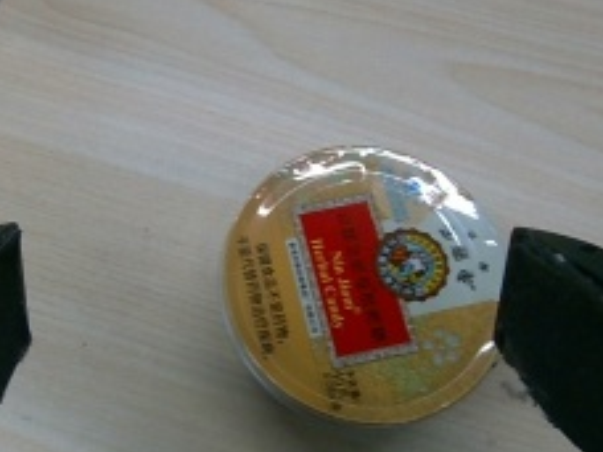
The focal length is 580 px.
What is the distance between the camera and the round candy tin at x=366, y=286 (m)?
0.144 m

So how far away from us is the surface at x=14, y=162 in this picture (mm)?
168 mm

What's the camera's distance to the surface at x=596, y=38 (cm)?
20.6 cm

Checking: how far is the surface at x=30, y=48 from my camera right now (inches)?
7.1 in

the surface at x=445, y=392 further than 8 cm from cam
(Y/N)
Y

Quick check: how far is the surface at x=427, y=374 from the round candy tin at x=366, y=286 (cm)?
2.4 cm

